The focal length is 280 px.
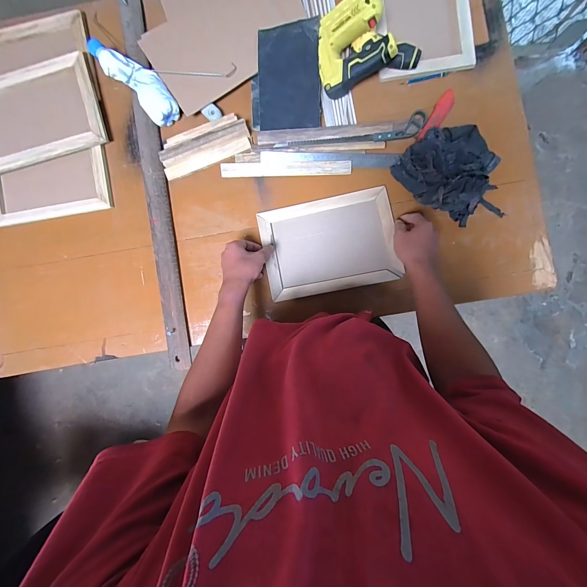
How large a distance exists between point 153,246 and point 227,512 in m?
0.588

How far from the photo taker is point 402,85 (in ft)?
2.074

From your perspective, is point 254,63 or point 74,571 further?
point 254,63

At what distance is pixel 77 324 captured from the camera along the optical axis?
2.204 ft

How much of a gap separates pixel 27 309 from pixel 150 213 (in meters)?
0.385

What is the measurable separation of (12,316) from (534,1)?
2.084m

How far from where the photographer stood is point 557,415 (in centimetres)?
134.6

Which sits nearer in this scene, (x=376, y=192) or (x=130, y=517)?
(x=130, y=517)

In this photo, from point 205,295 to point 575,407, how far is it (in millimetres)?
1774

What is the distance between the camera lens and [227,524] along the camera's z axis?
0.189 metres

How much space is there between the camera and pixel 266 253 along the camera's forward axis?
58.5 centimetres

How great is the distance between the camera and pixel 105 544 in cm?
21.3

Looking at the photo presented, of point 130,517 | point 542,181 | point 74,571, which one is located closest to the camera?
point 74,571

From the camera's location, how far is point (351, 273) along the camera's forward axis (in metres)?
0.649

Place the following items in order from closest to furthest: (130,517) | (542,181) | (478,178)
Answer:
(130,517) < (478,178) < (542,181)

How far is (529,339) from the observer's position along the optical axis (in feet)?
4.512

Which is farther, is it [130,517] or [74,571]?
[130,517]

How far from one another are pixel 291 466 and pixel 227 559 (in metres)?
0.068

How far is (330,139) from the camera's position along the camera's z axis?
2.016 ft

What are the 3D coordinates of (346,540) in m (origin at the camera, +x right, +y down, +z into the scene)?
(0.033, 0.154, 0.176)

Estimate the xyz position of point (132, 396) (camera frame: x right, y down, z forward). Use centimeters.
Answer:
(-85.1, 54.1, 148.5)

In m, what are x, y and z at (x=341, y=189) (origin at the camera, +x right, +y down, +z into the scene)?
(0.110, -0.237, 0.641)

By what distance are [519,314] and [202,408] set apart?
1.577 m
